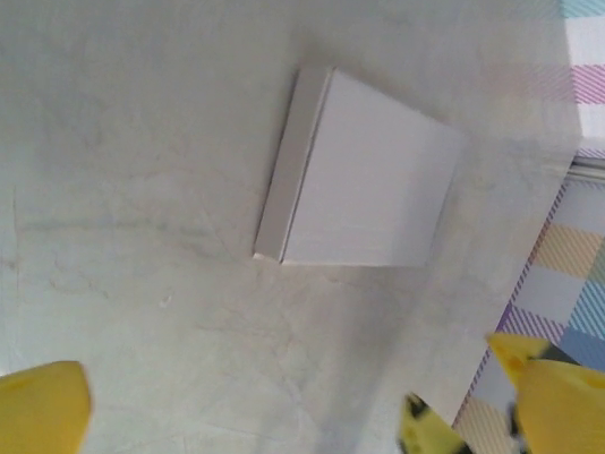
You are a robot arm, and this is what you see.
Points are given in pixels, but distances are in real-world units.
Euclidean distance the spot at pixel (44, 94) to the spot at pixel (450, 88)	14.3 inches.
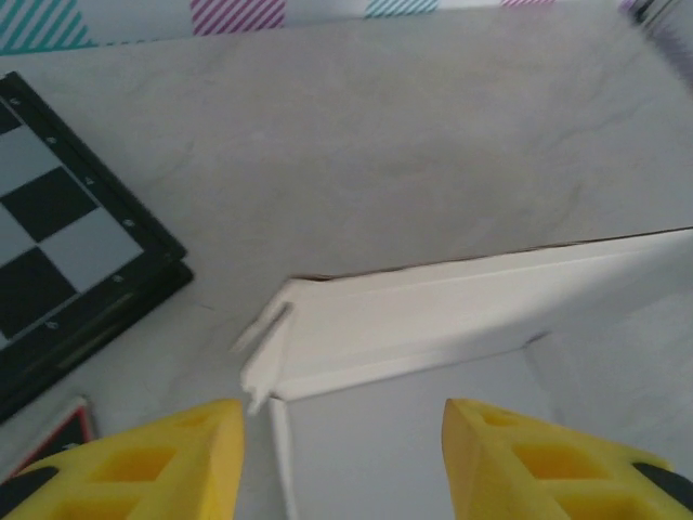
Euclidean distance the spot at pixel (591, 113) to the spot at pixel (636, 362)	10.5 inches.
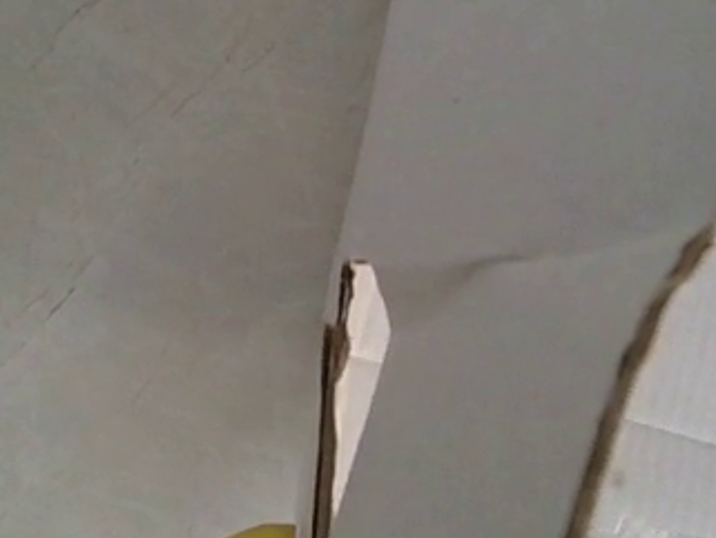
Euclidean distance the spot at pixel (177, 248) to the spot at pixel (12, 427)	2.2 inches.
